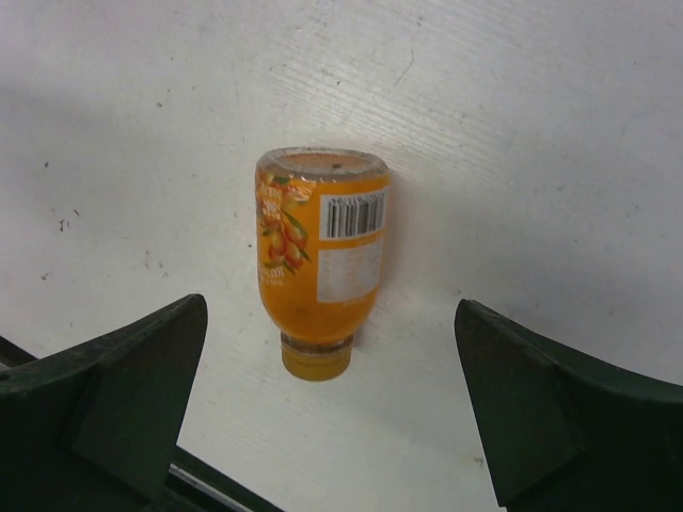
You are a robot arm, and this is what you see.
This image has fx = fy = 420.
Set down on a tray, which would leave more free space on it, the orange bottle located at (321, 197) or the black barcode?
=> The black barcode
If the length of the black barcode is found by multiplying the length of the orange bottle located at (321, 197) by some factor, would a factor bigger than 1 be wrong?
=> Yes
